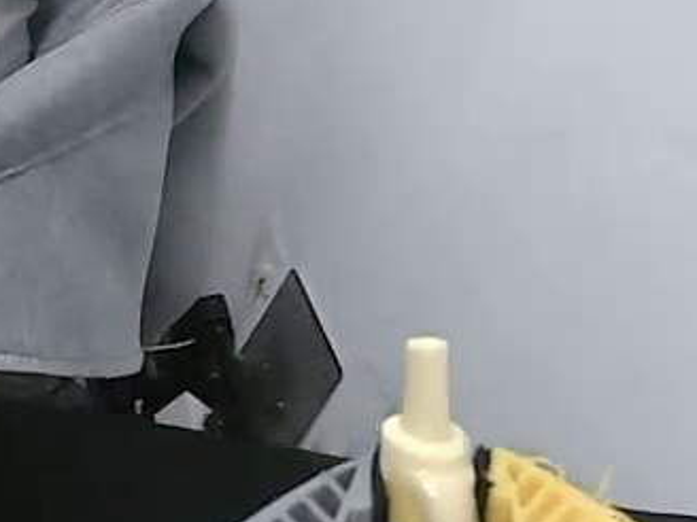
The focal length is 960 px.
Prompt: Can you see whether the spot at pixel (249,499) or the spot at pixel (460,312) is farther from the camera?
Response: spot at pixel (460,312)

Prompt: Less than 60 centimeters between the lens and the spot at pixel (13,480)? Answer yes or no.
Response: Yes.

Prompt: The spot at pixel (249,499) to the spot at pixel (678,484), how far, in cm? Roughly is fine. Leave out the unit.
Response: 42

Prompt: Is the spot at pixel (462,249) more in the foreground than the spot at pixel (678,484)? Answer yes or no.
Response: No.

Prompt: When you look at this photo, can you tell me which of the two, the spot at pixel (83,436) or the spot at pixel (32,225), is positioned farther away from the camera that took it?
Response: spot at pixel (32,225)

